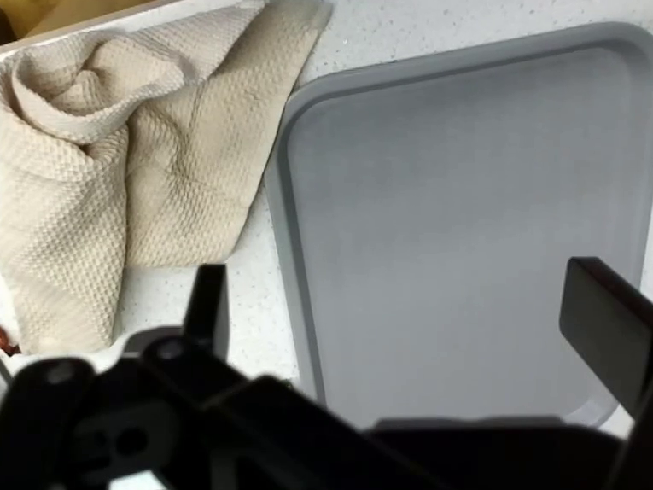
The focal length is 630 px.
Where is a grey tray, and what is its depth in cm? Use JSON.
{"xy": [461, 173], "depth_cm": 47.2}
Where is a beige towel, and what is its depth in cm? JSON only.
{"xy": [138, 113], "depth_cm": 39.8}
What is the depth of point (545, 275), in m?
0.528
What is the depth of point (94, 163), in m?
0.380
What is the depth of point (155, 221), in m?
0.454
